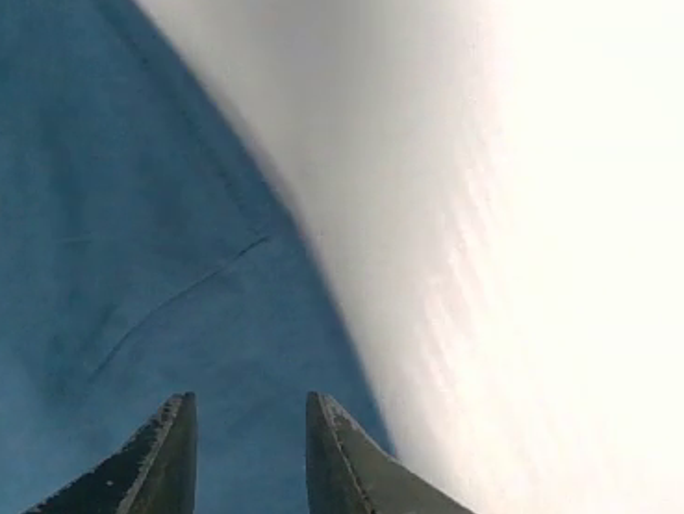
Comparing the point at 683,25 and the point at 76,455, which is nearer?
the point at 683,25

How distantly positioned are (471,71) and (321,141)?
3.8 cm

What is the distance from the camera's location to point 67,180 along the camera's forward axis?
197mm

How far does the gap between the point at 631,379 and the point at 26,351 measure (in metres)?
0.17

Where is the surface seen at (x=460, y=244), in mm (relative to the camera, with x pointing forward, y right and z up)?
(180, 28, 3)

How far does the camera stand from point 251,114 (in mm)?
183

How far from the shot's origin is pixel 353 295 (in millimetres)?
188

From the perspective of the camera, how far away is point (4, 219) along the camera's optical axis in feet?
0.67

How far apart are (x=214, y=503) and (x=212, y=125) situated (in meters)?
0.11

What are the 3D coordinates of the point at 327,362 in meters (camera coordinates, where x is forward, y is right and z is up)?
(0.194, -0.004, -0.028)

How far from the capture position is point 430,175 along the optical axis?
0.582ft

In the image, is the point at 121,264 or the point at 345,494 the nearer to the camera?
the point at 345,494

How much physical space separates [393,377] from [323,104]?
2.81 inches

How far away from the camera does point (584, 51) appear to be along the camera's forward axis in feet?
0.54

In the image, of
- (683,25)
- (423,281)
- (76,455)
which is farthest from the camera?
(76,455)

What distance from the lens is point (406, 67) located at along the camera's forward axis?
173 mm

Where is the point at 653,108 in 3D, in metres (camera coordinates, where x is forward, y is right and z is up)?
(0.165, 0.065, 0.031)

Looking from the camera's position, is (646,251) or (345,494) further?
(646,251)

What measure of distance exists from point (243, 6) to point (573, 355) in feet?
0.38

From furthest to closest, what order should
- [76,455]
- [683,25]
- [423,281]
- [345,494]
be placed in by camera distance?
[76,455], [423,281], [683,25], [345,494]

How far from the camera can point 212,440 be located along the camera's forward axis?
0.21 metres

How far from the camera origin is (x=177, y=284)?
7.79 inches

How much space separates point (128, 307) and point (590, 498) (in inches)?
5.29
